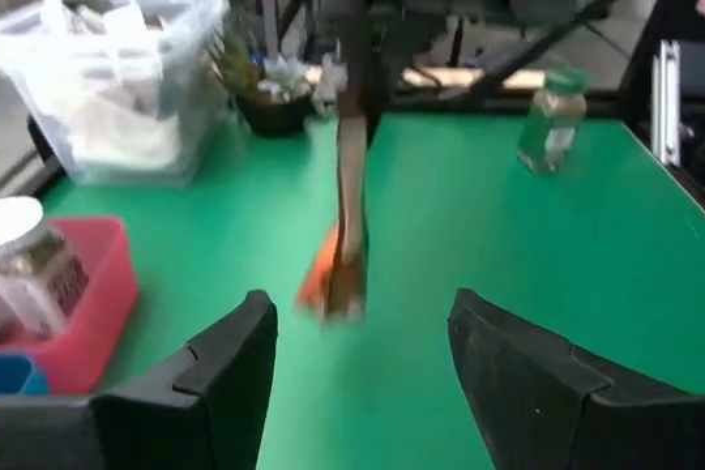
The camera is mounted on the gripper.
**The green-capped spice jar @ 558,106: how wide?**
53mm.

**Give the depth of the green-capped spice jar @ 558,106 relative to the camera.**
466mm.

